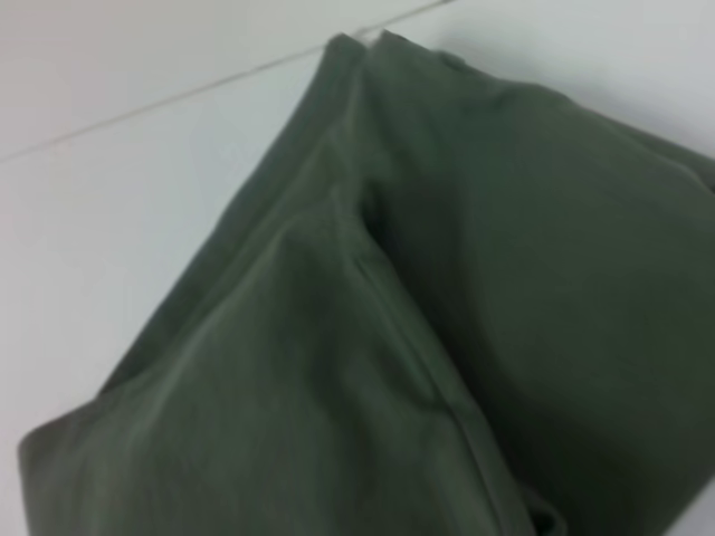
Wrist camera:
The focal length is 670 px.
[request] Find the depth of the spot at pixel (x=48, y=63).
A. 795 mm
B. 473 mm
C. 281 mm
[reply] B. 473 mm
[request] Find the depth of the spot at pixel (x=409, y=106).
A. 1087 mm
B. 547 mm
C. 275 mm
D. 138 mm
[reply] C. 275 mm
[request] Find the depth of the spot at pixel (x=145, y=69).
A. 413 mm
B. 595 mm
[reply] A. 413 mm
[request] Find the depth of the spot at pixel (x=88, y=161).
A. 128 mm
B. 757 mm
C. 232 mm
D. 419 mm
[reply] D. 419 mm
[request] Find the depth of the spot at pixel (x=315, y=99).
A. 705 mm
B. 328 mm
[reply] B. 328 mm
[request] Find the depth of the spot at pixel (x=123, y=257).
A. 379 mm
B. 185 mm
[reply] A. 379 mm
